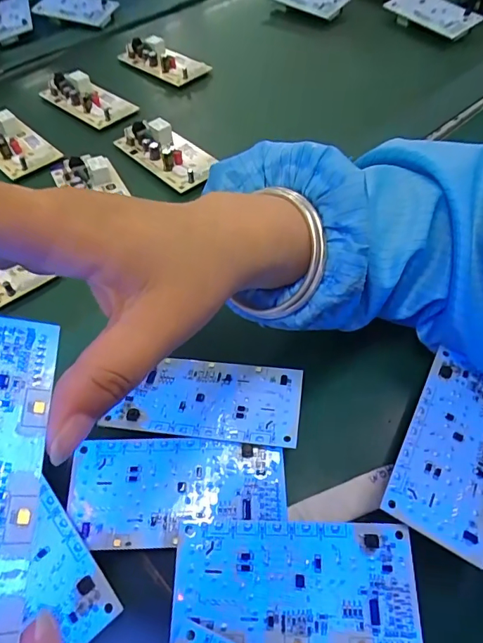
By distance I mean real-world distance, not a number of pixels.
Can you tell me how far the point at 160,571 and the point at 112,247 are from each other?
0.557 feet

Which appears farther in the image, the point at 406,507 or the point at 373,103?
the point at 373,103

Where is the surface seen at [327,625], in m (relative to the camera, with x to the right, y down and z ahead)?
(0.040, 0.141, 0.210)

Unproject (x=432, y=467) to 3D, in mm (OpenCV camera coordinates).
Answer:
(103, 79, 245)

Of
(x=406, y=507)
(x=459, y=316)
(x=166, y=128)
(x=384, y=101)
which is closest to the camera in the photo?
(x=406, y=507)

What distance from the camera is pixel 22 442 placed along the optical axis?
12.5 centimetres

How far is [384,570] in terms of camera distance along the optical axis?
22.0cm

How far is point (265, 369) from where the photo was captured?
28.6cm

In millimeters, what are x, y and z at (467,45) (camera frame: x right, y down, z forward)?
(288, -352, 583)

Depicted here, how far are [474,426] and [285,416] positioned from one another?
4.28 inches

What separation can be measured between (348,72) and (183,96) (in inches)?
14.51

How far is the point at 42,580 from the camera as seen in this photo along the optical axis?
0.221m

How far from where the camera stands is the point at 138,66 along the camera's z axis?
537mm

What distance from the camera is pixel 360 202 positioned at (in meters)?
0.205

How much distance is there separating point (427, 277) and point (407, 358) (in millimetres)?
62

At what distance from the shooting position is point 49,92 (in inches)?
19.86

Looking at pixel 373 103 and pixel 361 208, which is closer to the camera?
pixel 361 208

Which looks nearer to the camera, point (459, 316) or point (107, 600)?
point (107, 600)

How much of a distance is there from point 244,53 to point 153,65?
0.322 m

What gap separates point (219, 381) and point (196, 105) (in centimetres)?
36.1

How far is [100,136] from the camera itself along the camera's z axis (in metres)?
0.469

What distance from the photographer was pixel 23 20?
0.586 m

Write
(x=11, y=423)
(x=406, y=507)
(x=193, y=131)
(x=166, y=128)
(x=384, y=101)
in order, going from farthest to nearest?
1. (x=384, y=101)
2. (x=193, y=131)
3. (x=166, y=128)
4. (x=406, y=507)
5. (x=11, y=423)
